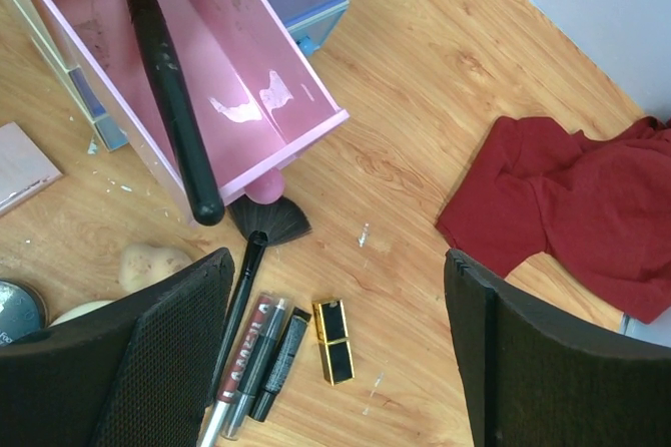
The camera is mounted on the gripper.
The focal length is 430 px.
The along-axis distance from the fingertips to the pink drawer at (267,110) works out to 102mm.
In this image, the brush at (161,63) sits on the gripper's left.
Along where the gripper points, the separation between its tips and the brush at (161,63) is 68mm.
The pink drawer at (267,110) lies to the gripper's left.
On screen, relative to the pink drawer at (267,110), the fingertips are lower.
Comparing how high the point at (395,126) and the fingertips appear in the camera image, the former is higher.
